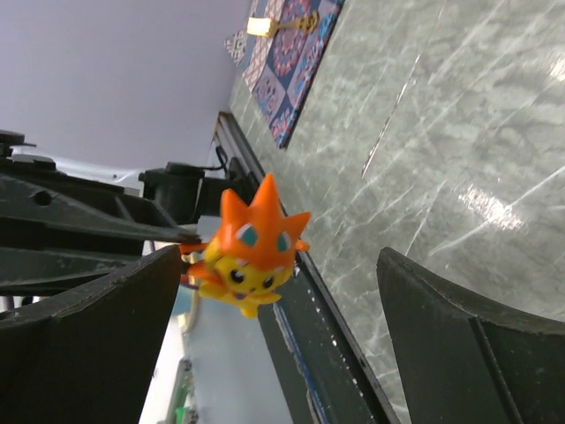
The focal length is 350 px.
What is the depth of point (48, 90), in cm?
64.6
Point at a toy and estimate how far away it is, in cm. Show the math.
Pixel: (248, 261)
Opposite edges: (220, 222), (289, 276)
Size in pixels = √((289 − 220)² + (276 − 222)²) = 88 px
Physical size ≈ 3.6 cm
Depth = focal length × physical size / size in pixels = 350 × 3.6 / 88 = 14.3 cm
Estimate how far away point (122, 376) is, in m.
0.098
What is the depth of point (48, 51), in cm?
61.5
